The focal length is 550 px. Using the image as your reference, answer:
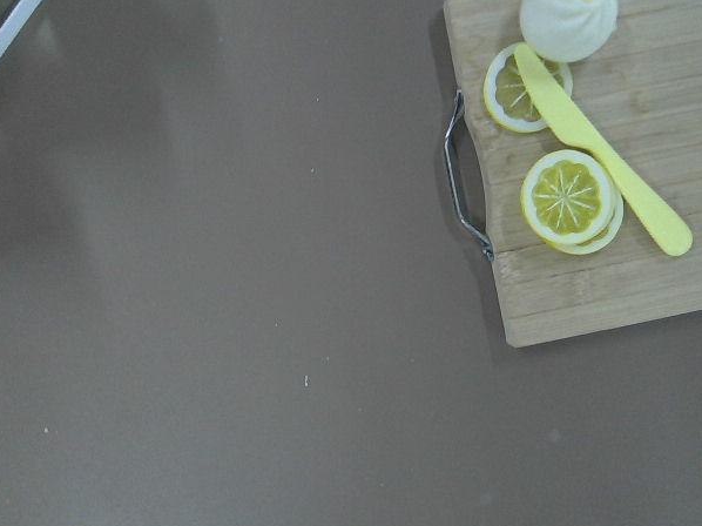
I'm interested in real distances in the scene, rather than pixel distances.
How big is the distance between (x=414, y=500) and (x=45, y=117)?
372 millimetres

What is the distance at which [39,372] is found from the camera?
0.38 meters

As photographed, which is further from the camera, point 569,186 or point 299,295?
point 299,295

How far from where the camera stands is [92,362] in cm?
38.1

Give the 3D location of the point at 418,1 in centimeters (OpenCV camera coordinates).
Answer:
(4.6, -18.0, 37.7)

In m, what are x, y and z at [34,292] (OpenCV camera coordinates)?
(-0.221, 0.021, 0.381)

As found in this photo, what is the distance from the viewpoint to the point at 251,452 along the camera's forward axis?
38.2 centimetres

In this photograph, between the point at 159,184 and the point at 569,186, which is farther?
the point at 159,184

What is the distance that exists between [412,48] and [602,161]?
148 mm

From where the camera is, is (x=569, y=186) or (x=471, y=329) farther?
(x=471, y=329)

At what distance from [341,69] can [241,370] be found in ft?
0.72

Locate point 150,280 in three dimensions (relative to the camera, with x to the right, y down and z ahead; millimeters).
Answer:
(-140, 12, 380)

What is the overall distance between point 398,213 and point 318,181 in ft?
0.20

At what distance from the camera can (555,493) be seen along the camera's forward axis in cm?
38.2

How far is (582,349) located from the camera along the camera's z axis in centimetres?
38.0

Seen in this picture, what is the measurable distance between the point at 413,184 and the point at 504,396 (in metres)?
0.16

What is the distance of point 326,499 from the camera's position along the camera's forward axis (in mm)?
382

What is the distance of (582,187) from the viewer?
34.7 centimetres

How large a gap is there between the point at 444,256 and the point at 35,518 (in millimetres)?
342

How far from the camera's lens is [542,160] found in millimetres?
347

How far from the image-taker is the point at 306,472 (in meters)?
0.38
